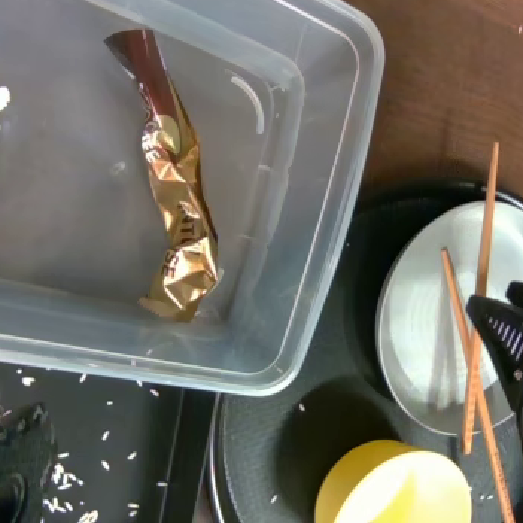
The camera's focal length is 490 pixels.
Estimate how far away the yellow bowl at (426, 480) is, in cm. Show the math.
True size ≈ 10.4 cm
Opposite edges: (324, 481), (467, 481)
Size in pixels = 467 - 324 = 143 px
Distance = focal length * true size / size in pixels = 490 * 10.4 / 143 = 35.6 cm
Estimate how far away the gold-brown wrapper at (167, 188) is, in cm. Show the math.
True size ≈ 15.7 cm
Opposite edges: (146, 30), (185, 321)
Size in pixels = sqrt((185 - 146)^2 + (321 - 30)^2) = 294 px
Distance = focal length * true size / size in pixels = 490 * 15.7 / 294 = 26.2 cm
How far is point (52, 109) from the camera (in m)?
0.27
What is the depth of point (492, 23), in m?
0.39
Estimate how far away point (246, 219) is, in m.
0.32
